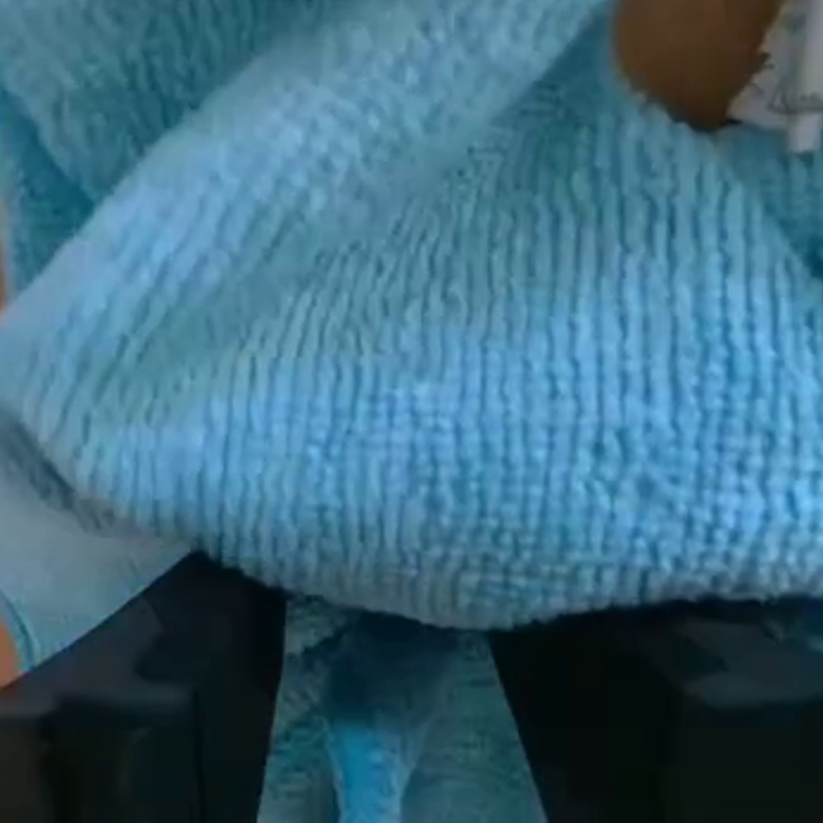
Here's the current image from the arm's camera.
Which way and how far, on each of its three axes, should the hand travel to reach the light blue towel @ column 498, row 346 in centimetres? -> right 0.8 centimetres; up 3.4 centimetres; back 2.5 centimetres
